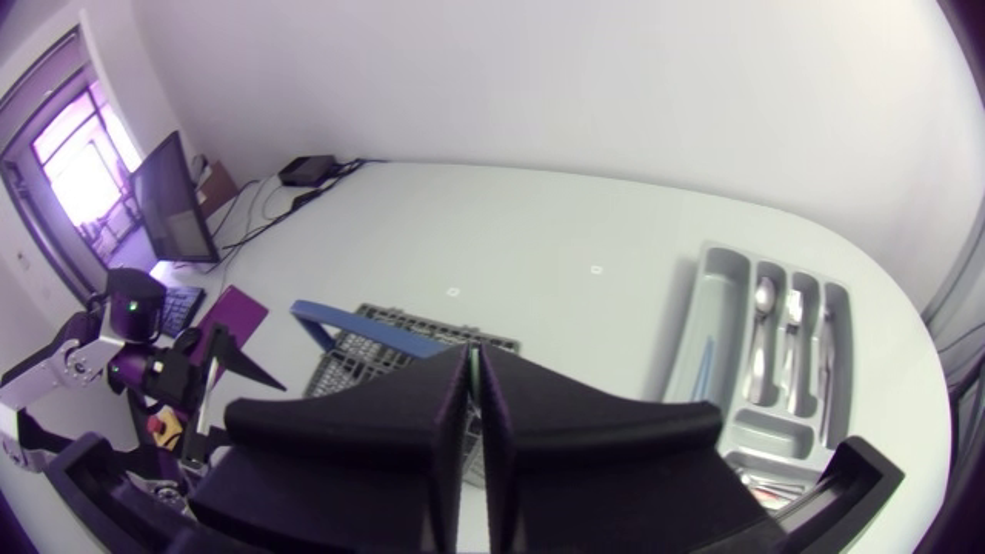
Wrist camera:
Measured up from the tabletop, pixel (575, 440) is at 37.7 centimetres.
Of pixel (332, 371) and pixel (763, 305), pixel (332, 371) is higher.
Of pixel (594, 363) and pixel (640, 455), pixel (640, 455) is higher.
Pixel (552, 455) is 37.6 centimetres above the tabletop.
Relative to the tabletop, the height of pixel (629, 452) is 37.3 centimetres.
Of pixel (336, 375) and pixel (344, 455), pixel (336, 375) is lower.
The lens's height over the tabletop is 42.1 centimetres.
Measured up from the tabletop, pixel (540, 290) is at 0.0 centimetres.
